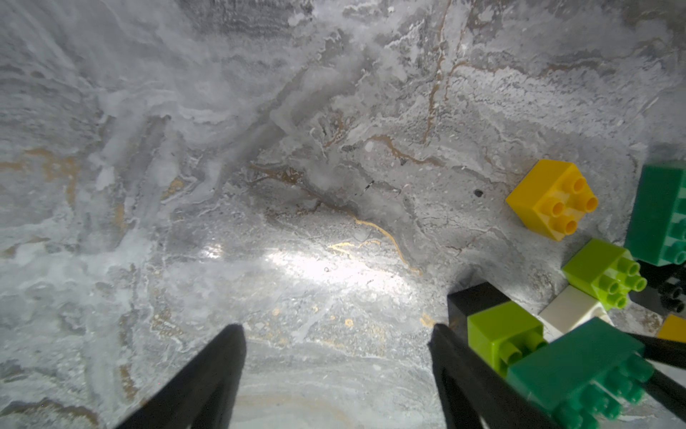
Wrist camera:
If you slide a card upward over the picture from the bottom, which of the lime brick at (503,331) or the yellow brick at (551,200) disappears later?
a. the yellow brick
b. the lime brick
a
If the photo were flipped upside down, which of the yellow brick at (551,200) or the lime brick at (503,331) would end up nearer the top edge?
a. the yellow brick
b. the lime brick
b
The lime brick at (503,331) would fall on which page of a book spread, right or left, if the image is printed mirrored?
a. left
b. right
a
